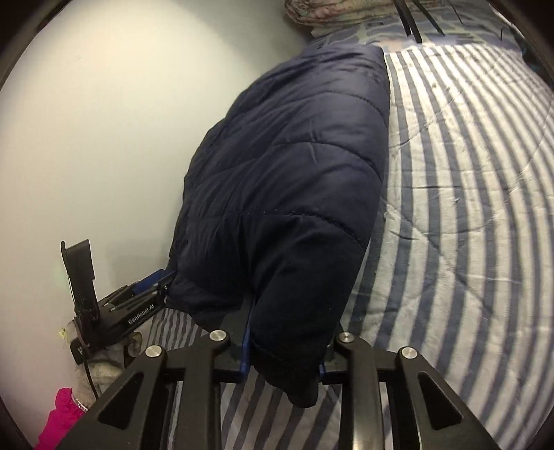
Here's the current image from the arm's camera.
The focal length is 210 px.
Determine whether the surface at [139, 243] is located at a distance greater than 30 cm from the camera. Yes or no?
Yes
Any idea how far the surface at [345, 271] is from the surface at [222, 354] in centimetres? A rough figure will do. Leave out the unit.
6
Tell me the distance between the surface at [219, 82] and the surface at [267, 351]. Report lengths in centimetres. A rough figure will do. Leave out the unit.
64
camera to the surface at [179, 99] longer than camera to the surface at [310, 282]? Yes or no?
Yes
